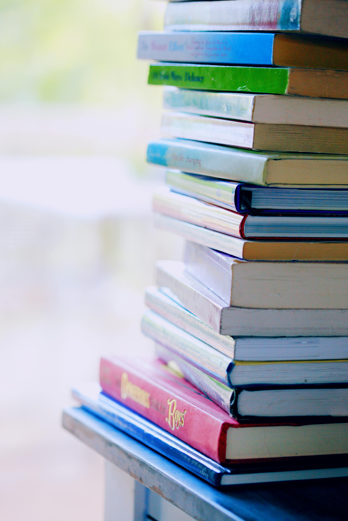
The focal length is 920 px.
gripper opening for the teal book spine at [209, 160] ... 2.6 centimetres.
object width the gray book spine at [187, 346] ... 2.1 centimetres.
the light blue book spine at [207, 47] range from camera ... 81.5 centimetres.
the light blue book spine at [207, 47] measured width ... 2.7 centimetres.
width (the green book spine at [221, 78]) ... 2.1 centimetres.
